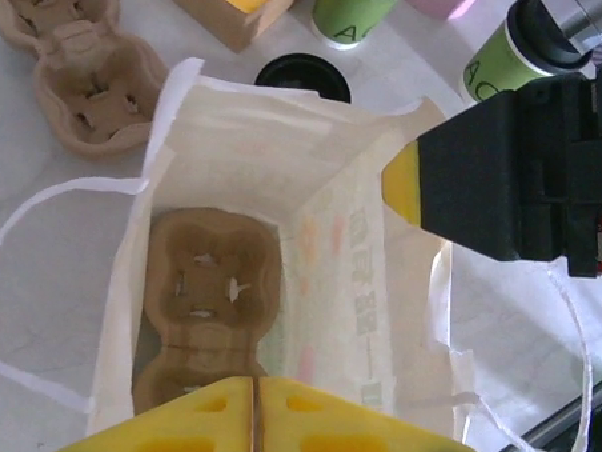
[request] Tell me how far into the scene point <69, 10> sits, measured from the camera.
[reply] From the look of it, point <69, 10> is 46.1 cm from the camera.
[request] So how far is point <269, 223> from point <249, 438>?
[reply] Straight-line distance, point <269, 223> to point <249, 438>: 35.6 cm.
[request] depth of point <452, 154>
[reply] From where the picture was taken, point <452, 154> is about 20.0 cm away.
[request] What's the camera depth reading for point <469, 334>?
[reply] Along the camera's viewing axis, point <469, 334> is 51.0 cm out.
[request] Figure out whether point <249, 438> or point <401, 96> is nearer the camera.
[reply] Of point <401, 96> and point <249, 438>, the lower depth value goes to point <249, 438>.
